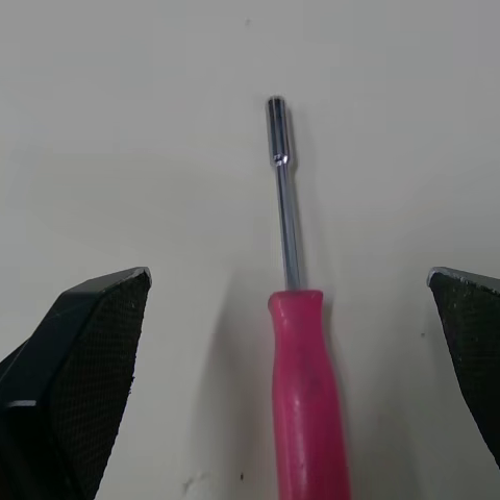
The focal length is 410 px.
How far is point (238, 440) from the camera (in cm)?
12.6
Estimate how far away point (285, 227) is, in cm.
15.2
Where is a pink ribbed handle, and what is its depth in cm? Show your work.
Position in the image: (311, 466)
Endpoints: (273, 398), (336, 393)
Size in the image = sqrt((336 - 273)^2 + (398 - 393)^2) = 63 px
Physical size: about 1.9 cm
Distance = focal length * physical size / size in the image = 410 * 1.9 / 63 = 12.4 cm
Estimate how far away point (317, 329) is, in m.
0.129
